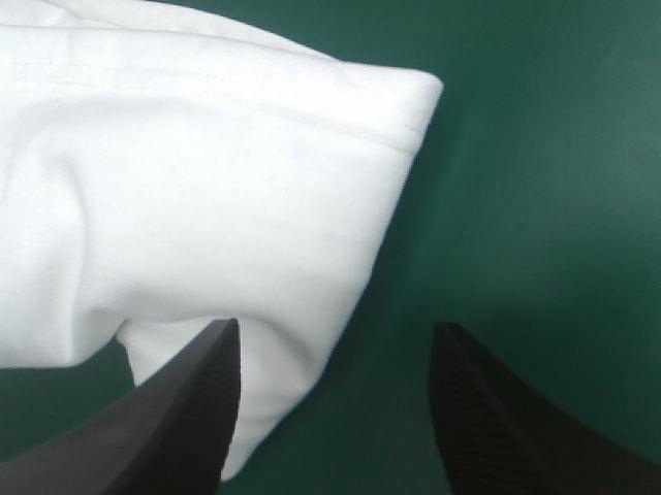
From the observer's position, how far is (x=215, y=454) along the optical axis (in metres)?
0.102

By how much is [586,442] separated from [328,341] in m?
0.089

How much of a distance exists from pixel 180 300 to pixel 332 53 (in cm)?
9.7

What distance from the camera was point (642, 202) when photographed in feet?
0.426

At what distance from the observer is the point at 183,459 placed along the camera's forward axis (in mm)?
82

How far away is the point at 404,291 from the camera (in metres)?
0.161

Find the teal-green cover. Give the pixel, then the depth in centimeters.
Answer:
(536, 207), 14.2 centimeters

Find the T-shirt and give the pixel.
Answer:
(207, 185)

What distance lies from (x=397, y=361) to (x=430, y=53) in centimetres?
9.7

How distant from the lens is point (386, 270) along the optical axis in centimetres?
16.4

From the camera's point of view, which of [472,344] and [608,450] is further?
[472,344]

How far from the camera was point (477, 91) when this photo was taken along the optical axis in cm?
15.2

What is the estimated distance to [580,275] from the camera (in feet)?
0.447

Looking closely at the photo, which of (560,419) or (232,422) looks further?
(232,422)

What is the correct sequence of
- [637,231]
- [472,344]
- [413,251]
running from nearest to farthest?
1. [472,344]
2. [637,231]
3. [413,251]

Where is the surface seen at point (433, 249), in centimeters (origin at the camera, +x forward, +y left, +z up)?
(15.6, -3.2, -0.8)

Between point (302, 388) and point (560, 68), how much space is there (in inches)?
4.70

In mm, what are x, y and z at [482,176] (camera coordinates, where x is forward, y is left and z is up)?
(150, -45, 14)

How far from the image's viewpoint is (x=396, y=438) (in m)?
0.161
